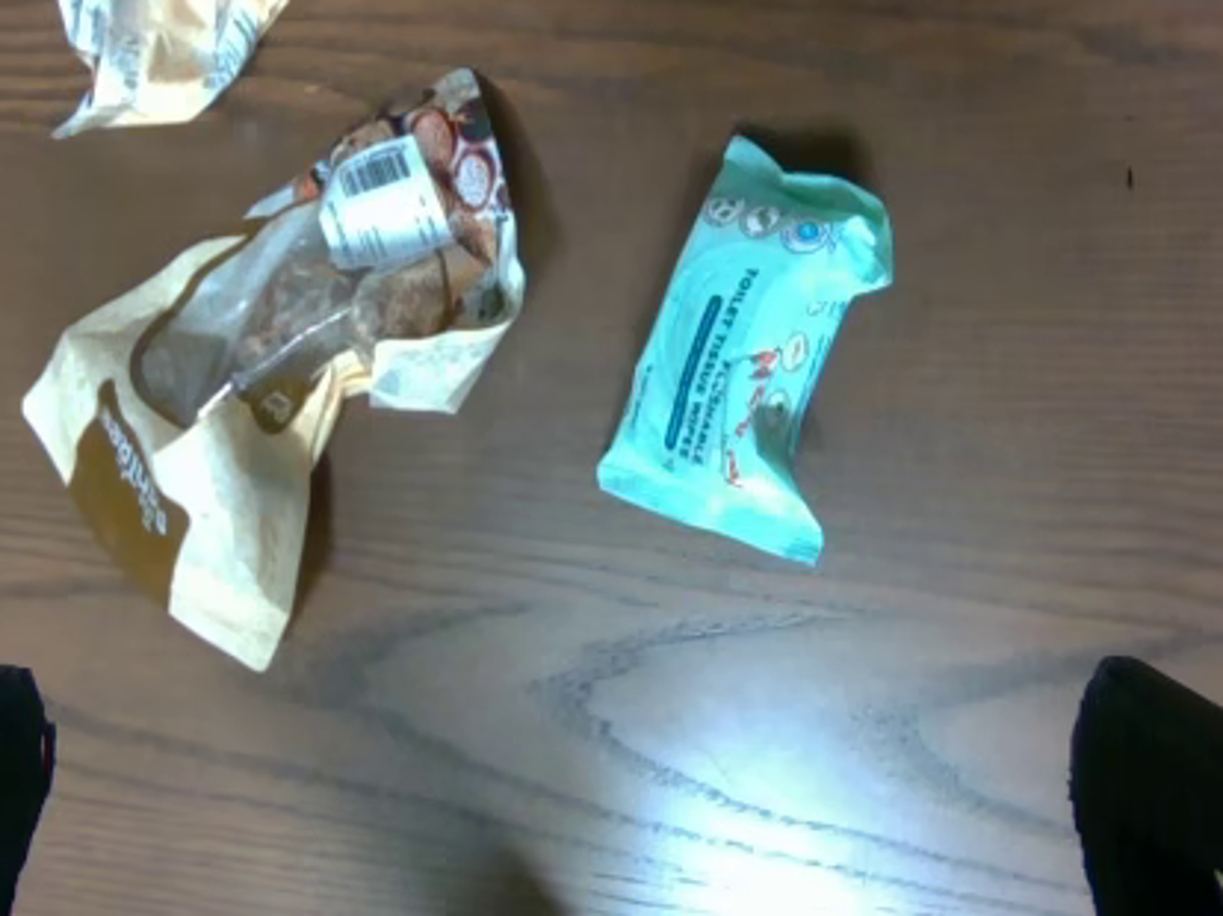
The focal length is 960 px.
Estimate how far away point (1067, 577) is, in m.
0.307
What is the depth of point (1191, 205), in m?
0.297
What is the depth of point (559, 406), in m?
0.344
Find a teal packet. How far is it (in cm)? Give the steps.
Location: (793, 240)
Opposite edges: (702, 527), (838, 177)
Size in the image = sqrt((838 - 702)^2 + (527 - 177)^2) = 375 px
Actual size ≈ 11.4 cm
Depth = focal length * actual size / size in the image = 960 * 11.4 / 375 = 29.2 cm
